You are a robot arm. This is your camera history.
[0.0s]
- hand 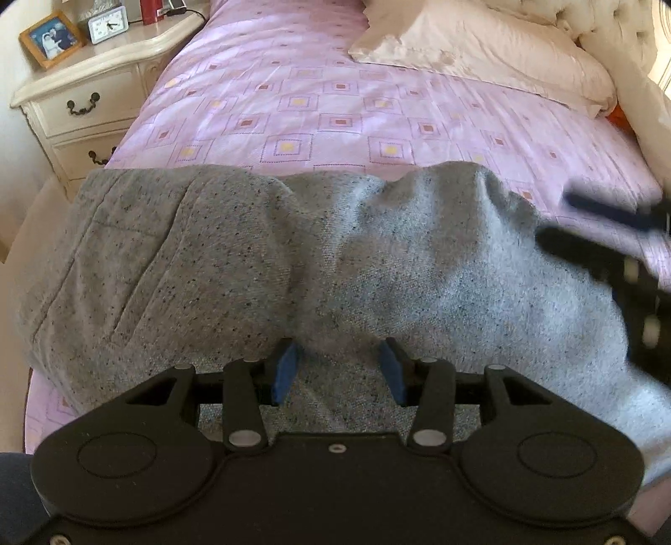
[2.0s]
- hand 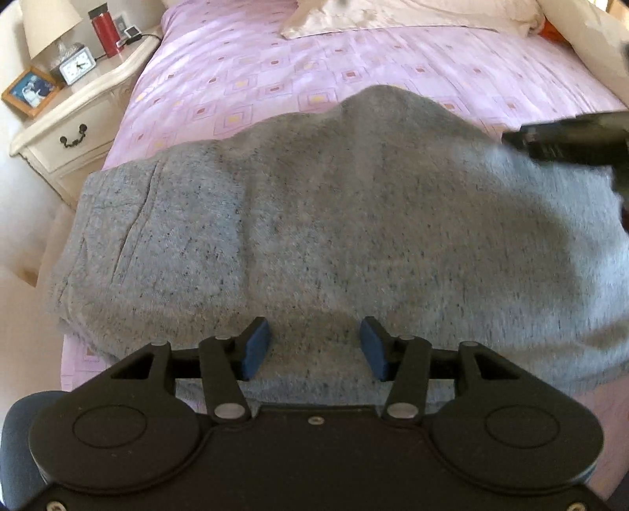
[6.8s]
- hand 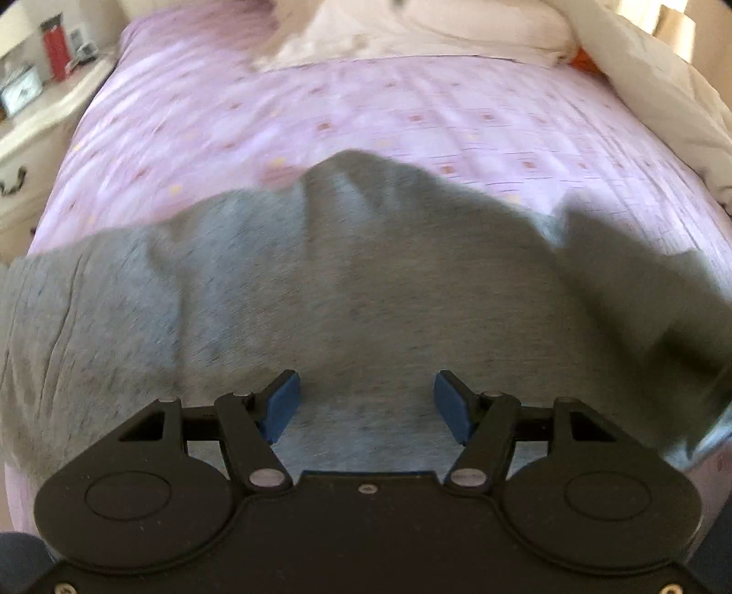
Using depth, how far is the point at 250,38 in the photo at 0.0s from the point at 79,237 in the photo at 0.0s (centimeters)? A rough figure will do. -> approx. 40cm
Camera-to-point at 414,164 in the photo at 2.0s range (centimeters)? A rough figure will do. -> approx. 19cm
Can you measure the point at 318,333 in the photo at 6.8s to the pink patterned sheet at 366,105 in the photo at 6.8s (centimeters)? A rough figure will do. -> approx. 25cm
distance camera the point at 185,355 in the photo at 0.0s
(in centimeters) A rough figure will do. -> approx. 12cm
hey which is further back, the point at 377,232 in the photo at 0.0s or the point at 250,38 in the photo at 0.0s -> the point at 250,38 in the photo at 0.0s
